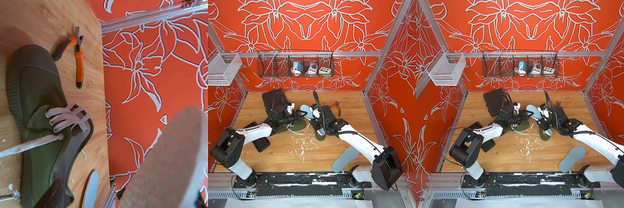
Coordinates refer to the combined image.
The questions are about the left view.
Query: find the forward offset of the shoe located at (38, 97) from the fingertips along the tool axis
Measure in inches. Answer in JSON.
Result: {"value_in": 4.9}
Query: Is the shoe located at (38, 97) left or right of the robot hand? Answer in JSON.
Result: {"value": "left"}
